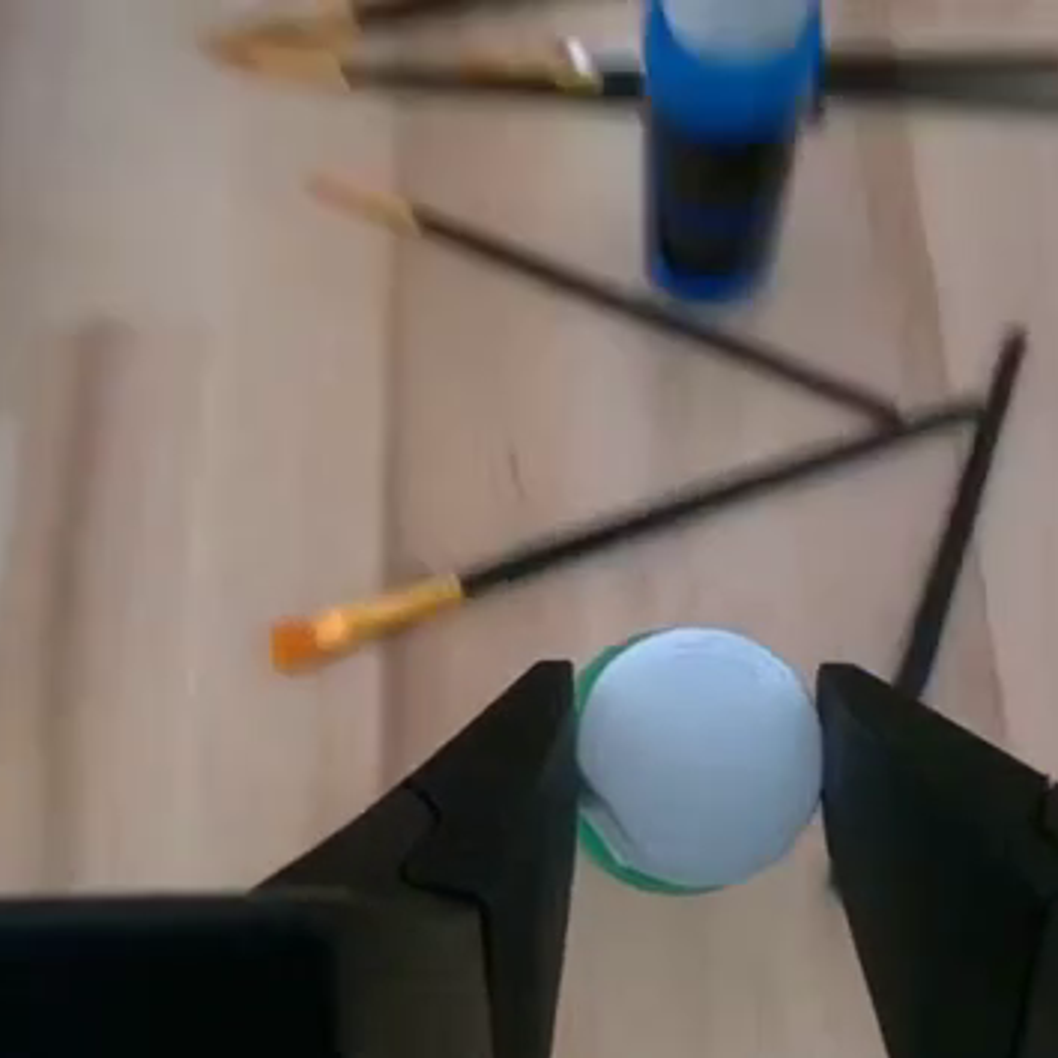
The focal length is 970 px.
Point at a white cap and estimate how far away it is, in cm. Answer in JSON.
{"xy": [691, 757], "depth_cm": 9.4}
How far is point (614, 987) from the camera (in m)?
0.193
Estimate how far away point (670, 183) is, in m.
0.199
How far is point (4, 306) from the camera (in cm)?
24.5
